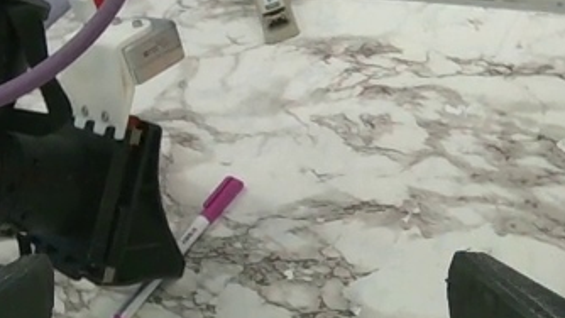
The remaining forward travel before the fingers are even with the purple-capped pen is 23.4 cm.
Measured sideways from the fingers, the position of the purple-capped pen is 2.7 cm to the left.
